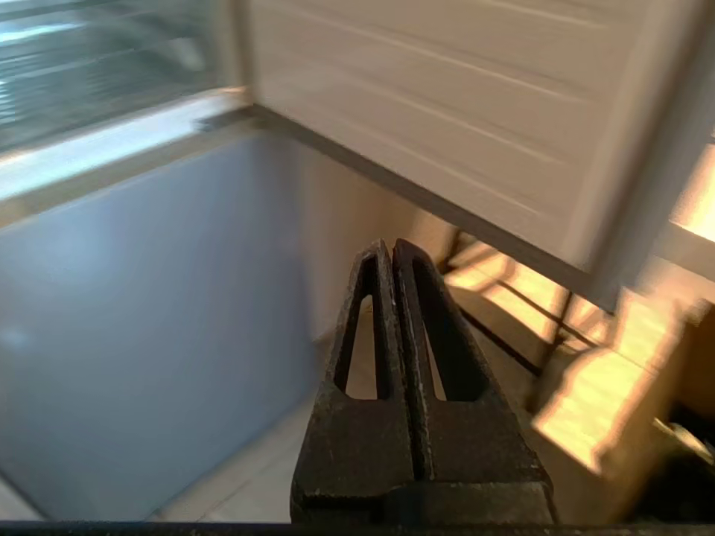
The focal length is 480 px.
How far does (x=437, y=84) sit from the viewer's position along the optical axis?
0.45 m

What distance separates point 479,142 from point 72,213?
0.49 meters

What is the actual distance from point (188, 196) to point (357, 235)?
48.4 cm

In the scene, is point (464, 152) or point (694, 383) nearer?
point (464, 152)

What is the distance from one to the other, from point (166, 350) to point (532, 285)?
1186 millimetres

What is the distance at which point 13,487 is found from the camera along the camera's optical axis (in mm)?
731

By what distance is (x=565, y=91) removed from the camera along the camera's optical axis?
1.204 ft

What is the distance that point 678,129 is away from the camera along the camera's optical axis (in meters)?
0.33

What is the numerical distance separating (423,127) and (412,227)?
81.3cm

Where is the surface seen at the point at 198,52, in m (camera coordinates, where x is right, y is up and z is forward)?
(-0.229, 0.310, 0.682)

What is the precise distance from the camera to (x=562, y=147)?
39.1cm

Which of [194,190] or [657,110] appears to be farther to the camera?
[194,190]

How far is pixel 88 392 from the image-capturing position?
734 millimetres

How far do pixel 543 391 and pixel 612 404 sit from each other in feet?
0.58

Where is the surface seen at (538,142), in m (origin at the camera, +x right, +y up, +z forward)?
(0.152, 0.105, 0.404)

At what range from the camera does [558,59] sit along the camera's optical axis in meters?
0.36

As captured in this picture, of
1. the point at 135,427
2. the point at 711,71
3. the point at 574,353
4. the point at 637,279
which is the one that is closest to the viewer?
the point at 711,71

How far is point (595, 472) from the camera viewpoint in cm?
111.9

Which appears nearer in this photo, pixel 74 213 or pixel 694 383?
pixel 74 213

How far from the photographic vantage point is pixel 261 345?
976mm

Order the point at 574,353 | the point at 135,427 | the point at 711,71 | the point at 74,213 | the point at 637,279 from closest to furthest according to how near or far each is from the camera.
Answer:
the point at 711,71 → the point at 637,279 → the point at 74,213 → the point at 135,427 → the point at 574,353

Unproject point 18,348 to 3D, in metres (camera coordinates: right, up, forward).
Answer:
(-0.448, -0.107, 0.622)

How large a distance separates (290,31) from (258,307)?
0.51 meters
